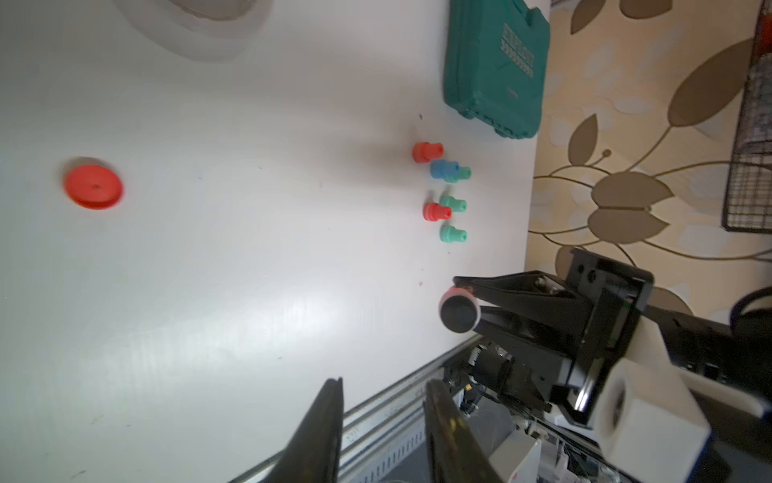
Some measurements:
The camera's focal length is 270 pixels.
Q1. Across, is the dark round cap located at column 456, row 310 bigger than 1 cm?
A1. Yes.

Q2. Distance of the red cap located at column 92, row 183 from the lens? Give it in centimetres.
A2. Depth: 17.3 cm.

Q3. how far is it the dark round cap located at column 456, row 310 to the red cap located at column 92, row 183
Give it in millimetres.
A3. I get 250 mm.

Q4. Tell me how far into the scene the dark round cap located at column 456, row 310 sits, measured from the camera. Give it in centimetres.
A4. Maybe 18.1 cm.

